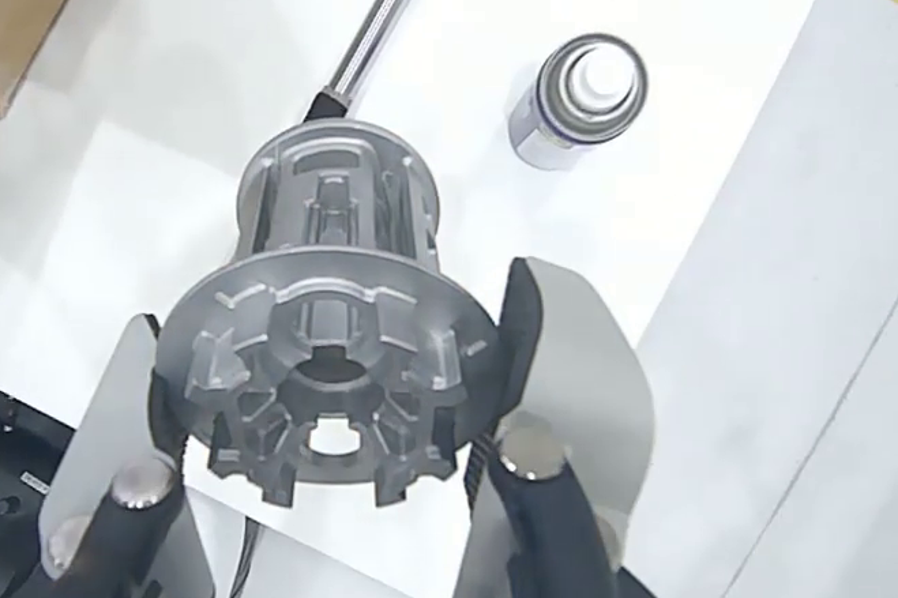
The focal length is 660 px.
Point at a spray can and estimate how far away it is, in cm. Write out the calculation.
Location: (585, 96)
Opposite edges: (541, 67), (612, 138)
Size in pixels = sqrt((612 - 541)^2 + (138 - 67)^2) = 100 px
Actual size: about 4.2 cm
Distance from the camera = focal length * actual size / size in pixels = 660 * 4.2 / 100 = 27.7 cm
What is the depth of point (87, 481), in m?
0.093
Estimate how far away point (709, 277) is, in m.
0.956
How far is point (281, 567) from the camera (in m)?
1.053
